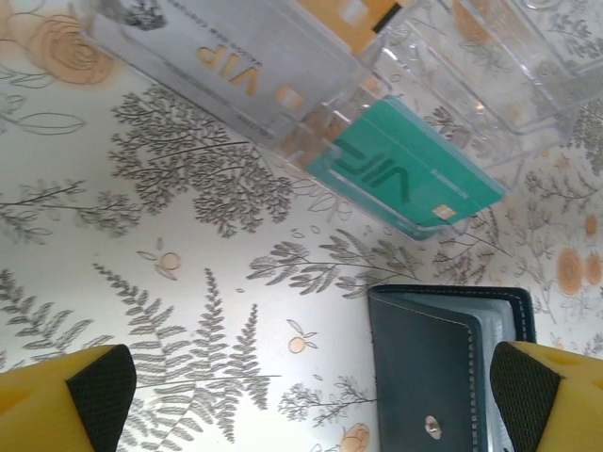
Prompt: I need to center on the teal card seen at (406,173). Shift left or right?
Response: right

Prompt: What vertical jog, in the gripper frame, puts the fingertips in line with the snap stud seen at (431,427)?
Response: down by 7.5 cm

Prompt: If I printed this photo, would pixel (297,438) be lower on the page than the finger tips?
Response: yes

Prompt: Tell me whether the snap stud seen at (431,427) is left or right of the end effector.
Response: right

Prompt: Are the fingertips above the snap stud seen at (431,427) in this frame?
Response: yes

